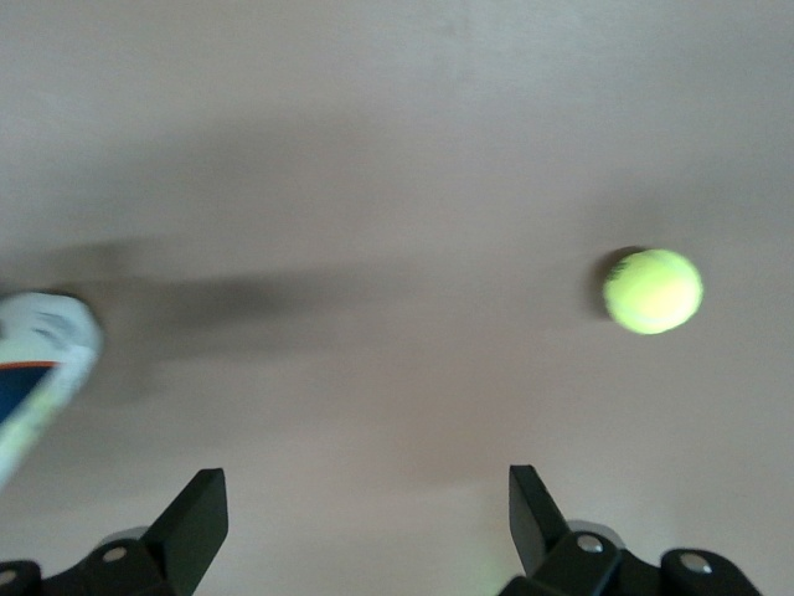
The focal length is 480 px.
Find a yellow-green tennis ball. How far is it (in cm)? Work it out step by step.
Pixel: (654, 286)
Endpoints: (642, 252), (663, 330)
Apparent size = sqrt((663 - 642)^2 + (330 - 252)^2) = 81 px
Actual size ≈ 6.3 cm
Distance = focal length * actual size / apparent size = 480 * 6.3 / 81 = 37.3 cm
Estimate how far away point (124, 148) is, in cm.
34.5
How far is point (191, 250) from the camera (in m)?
0.378
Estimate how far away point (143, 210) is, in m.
0.364
